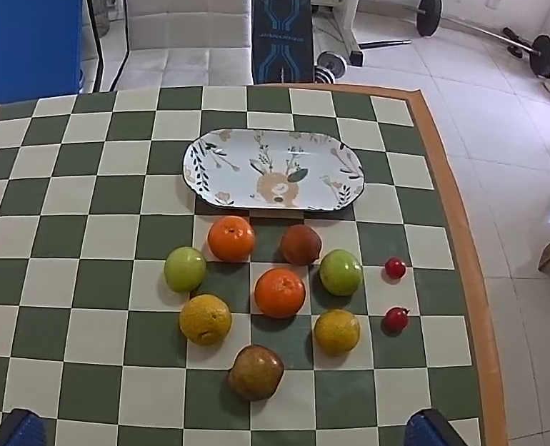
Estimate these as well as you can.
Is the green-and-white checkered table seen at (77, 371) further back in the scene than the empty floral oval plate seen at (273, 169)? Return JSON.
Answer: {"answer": false}
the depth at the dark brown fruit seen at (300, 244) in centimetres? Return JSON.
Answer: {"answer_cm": 57.3}
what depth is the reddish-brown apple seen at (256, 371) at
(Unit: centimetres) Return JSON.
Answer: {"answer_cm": 46.1}
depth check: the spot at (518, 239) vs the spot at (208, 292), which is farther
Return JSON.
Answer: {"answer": "spot at (518, 239)"}
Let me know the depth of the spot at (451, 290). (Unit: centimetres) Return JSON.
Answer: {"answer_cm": 61.7}
